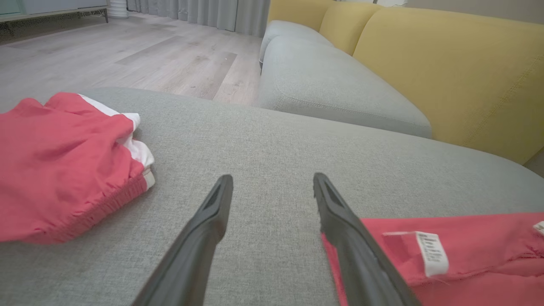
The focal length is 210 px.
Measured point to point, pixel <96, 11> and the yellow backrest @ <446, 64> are 3.162 m apart.
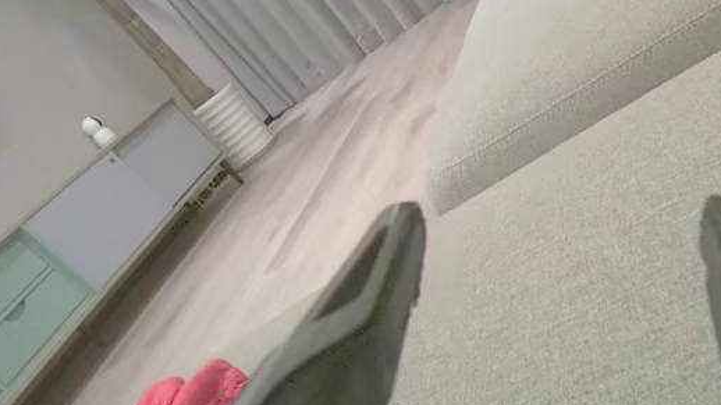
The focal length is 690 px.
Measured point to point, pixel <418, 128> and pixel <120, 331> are 1.321 m apart.
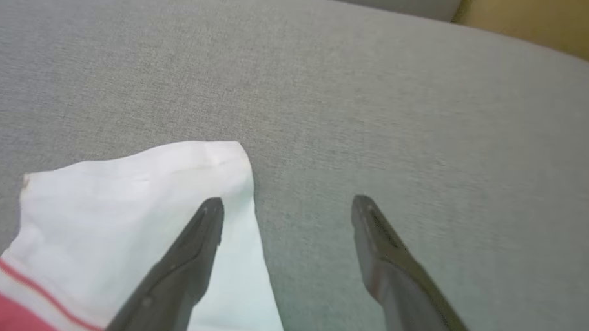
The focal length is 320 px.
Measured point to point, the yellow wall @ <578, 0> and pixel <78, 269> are 0.503 m apart.
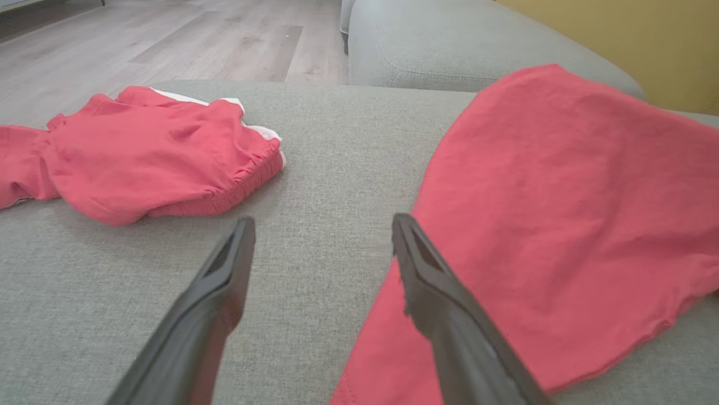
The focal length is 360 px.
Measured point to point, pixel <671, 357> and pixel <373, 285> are 0.171 m apart.
